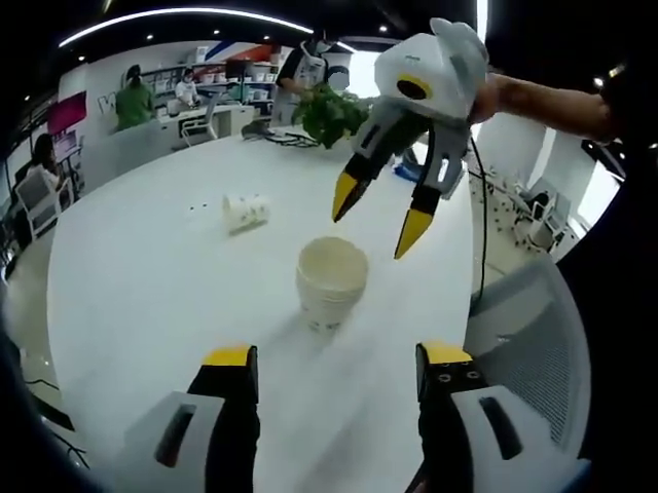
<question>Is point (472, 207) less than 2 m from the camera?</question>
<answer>No</answer>
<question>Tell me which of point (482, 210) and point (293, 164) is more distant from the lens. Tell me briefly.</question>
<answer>Ranking point (482, 210) and point (293, 164) by depth, the farther comes out as point (482, 210).</answer>
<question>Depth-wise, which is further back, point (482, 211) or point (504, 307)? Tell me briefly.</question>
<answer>Looking at point (482, 211) and point (504, 307), the one further back is point (482, 211).</answer>
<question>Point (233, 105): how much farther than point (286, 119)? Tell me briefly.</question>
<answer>Along the optical axis, point (233, 105) is offset behind point (286, 119) by 1.41 m.</answer>
